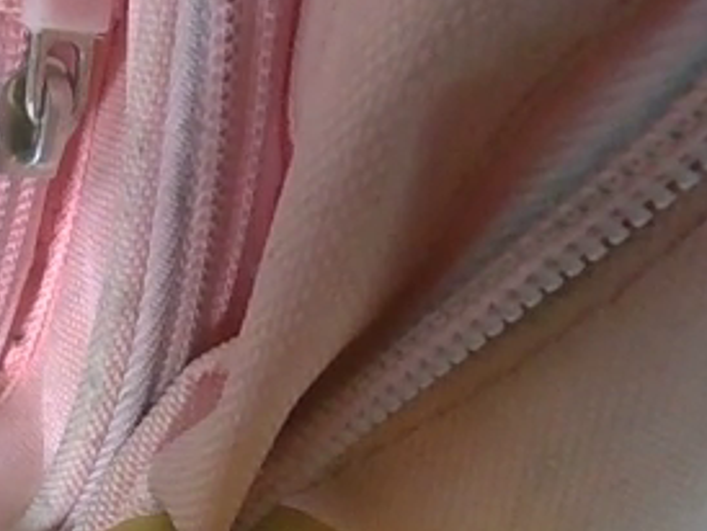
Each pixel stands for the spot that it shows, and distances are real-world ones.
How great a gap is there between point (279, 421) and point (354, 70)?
0.029 metres

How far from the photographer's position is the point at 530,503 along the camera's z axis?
3.77 inches

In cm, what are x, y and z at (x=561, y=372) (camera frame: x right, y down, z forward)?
(1.7, 0.9, 9.0)

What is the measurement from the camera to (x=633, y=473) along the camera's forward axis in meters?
0.095

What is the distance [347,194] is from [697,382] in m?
0.035

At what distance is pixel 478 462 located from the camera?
0.094 m

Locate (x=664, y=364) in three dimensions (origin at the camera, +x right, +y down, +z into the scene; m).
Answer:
(0.025, 0.008, 0.090)

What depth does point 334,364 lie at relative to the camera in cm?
8.7

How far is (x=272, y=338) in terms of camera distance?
81mm

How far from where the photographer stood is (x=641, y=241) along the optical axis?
8.3 centimetres

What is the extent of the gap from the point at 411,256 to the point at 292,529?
0.024 metres

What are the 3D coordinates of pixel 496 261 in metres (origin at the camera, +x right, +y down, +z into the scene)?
(0.011, 0.000, 0.084)

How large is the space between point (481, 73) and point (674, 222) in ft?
0.062

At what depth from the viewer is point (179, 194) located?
97 mm

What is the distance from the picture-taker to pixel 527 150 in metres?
0.083

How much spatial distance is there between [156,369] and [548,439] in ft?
0.127

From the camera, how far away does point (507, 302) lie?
82 mm
